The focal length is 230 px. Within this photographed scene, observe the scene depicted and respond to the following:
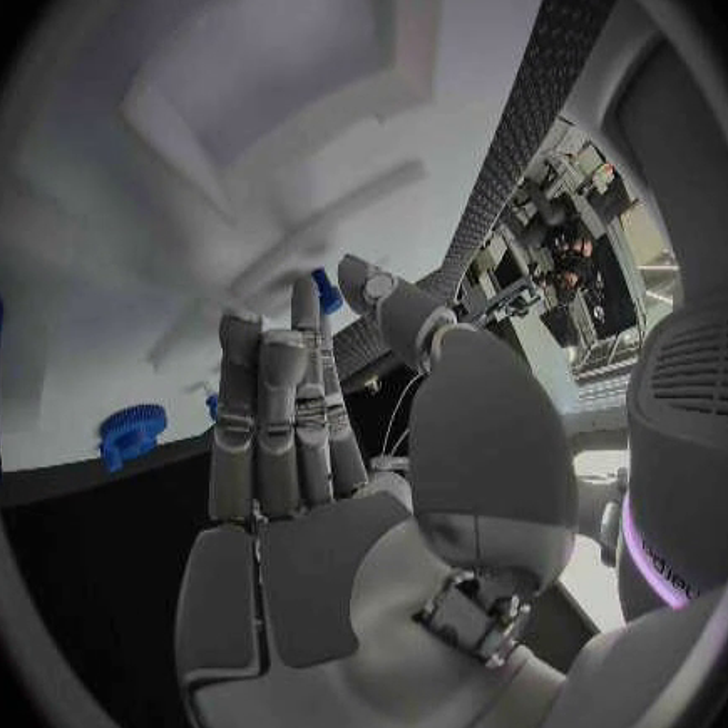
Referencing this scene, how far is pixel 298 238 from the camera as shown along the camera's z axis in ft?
0.322

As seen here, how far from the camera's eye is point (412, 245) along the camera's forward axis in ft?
0.550

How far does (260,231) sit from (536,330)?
3.602 metres

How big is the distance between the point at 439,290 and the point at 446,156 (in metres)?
0.277

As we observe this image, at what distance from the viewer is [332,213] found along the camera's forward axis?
9.6cm

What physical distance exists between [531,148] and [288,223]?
7.99 inches

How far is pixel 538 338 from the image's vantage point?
8.690 ft

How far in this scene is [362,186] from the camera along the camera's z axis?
0.091 metres

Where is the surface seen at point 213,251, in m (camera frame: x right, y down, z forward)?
(-0.063, -0.037, 0.077)

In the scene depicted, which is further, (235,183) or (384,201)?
(384,201)

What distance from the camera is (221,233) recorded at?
7.3 cm

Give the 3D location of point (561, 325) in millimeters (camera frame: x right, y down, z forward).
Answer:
(2507, -395, 2165)

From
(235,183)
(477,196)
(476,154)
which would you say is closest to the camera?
(235,183)

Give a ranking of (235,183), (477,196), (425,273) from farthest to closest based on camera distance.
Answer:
(425,273) → (477,196) → (235,183)

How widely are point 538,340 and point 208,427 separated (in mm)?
3649

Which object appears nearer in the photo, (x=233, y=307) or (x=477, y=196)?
(x=233, y=307)

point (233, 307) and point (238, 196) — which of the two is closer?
point (238, 196)

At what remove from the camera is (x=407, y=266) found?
199mm

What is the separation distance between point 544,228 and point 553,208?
0.206m

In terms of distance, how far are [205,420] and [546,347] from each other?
3717mm

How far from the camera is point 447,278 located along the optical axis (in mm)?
332

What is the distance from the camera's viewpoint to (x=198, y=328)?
0.349 feet

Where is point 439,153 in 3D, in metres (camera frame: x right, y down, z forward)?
(0.038, -0.088, 0.093)
